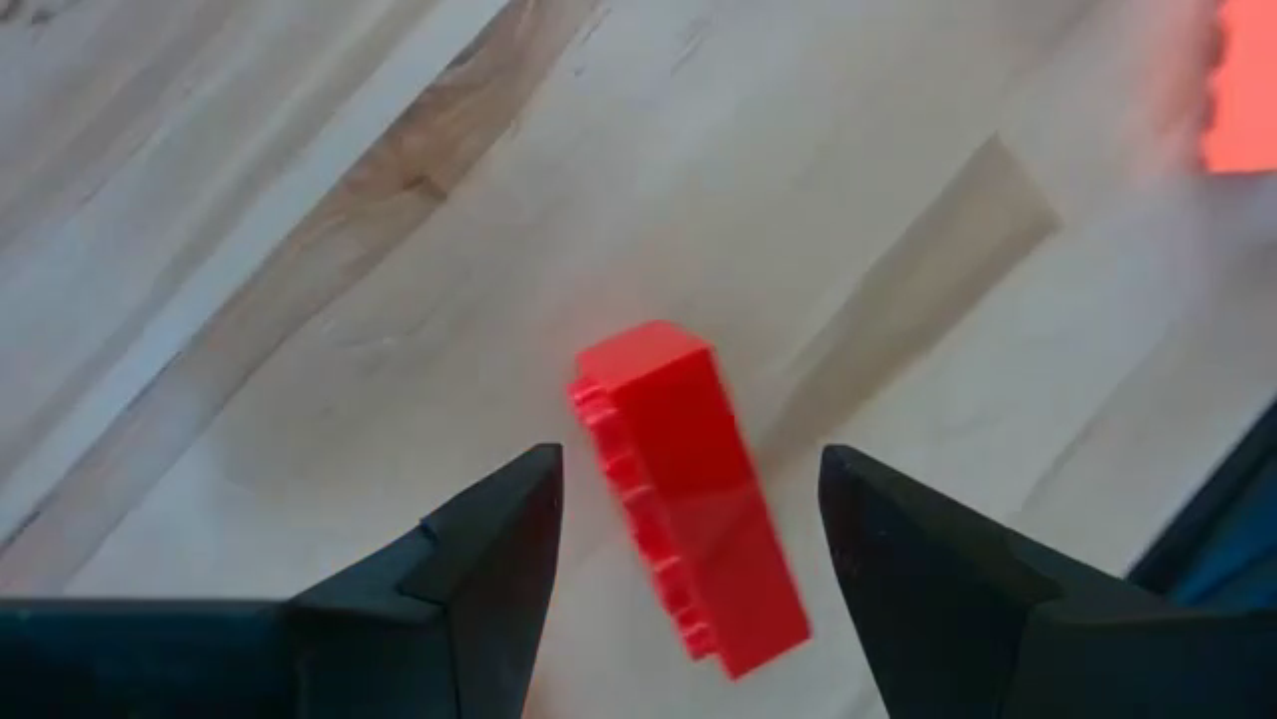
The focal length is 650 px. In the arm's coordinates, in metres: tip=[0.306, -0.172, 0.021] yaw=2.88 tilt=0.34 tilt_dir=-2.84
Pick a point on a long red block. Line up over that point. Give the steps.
Long red block: pixel (693, 492)
Going straight down, the gripper lands at: (696, 472)
Error right in the image ~ 0.000 m
Error up in the image ~ -0.003 m
Image right, in the arm's axes = (cos(yaw), sin(yaw)) = (cos(2.88), sin(2.88)) = (-0.966, 0.259)
Image up, in the arm's axes = (-sin(yaw), cos(yaw)) = (-0.259, -0.966)
Move = error right * image right + error up * image up = 0.000 * (-0.966, 0.259) + (-0.003) * (-0.259, -0.966) = (0.001, 0.003) m
New position = tip + move = (0.306, -0.172) + (0.001, 0.003) = (0.307, -0.169) m
Length of the move = sqrt(0.001**2 + 0.003**2) = 0.003 m
Lined up before the move (within 0.02 m)? 0.003 < 0.02, so yes
